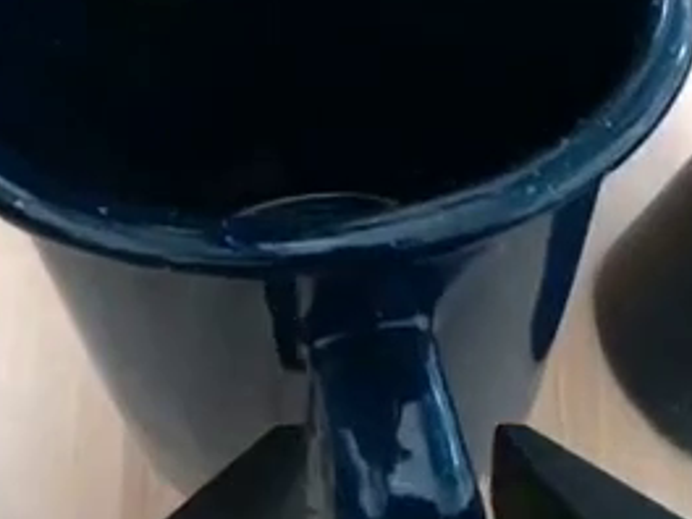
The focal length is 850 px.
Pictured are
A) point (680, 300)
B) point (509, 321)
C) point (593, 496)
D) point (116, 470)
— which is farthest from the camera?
point (116, 470)

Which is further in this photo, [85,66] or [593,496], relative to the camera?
[85,66]

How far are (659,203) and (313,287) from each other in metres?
0.16

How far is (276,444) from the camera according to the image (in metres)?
0.10

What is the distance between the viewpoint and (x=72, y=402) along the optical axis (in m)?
0.34

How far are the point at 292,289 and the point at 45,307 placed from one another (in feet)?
0.97

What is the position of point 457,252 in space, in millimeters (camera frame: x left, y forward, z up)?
(-12, 92, 1)

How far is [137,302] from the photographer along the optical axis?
0.10 m

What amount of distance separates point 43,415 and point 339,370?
275mm

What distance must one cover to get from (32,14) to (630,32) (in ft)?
0.29

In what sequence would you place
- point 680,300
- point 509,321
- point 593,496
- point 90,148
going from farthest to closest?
point 680,300, point 90,148, point 509,321, point 593,496

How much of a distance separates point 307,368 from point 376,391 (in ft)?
0.03

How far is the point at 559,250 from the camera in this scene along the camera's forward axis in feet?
0.34

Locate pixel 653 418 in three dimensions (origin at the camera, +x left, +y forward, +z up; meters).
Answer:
(-0.083, 0.227, -0.043)

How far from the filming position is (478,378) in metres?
0.12

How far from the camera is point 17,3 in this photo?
129mm

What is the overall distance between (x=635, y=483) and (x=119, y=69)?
0.16 meters

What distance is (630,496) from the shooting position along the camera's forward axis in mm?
83

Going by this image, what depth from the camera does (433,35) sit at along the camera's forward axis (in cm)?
16.3

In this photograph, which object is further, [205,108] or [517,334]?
[205,108]

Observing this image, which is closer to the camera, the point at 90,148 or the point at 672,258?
the point at 90,148

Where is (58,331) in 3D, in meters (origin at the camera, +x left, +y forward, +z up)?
(0.122, 0.358, -0.031)

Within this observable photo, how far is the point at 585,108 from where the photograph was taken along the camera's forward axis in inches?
5.29
